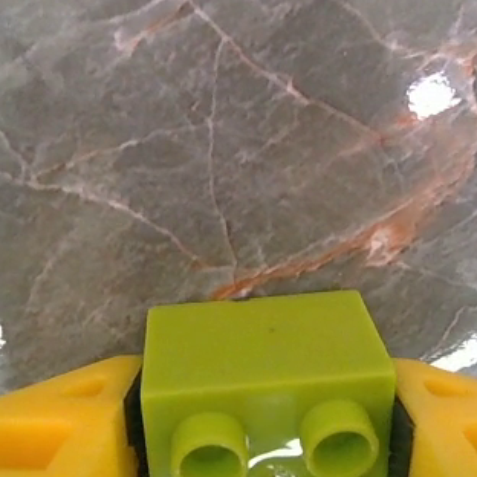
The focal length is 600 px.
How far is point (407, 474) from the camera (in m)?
0.073
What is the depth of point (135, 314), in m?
0.089
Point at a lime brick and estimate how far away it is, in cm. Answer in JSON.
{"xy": [268, 395], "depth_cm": 7.4}
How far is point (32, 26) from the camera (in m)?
0.072
